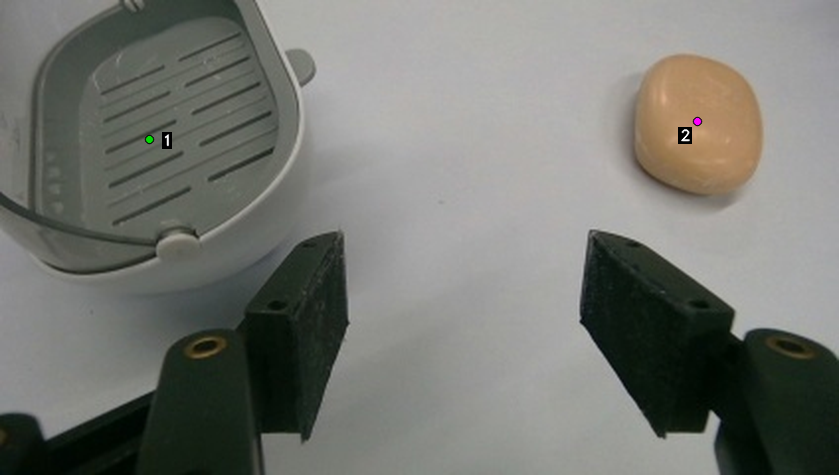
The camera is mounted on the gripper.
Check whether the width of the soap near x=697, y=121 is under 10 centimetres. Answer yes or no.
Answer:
Yes.
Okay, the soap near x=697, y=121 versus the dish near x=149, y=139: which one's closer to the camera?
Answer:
The dish.
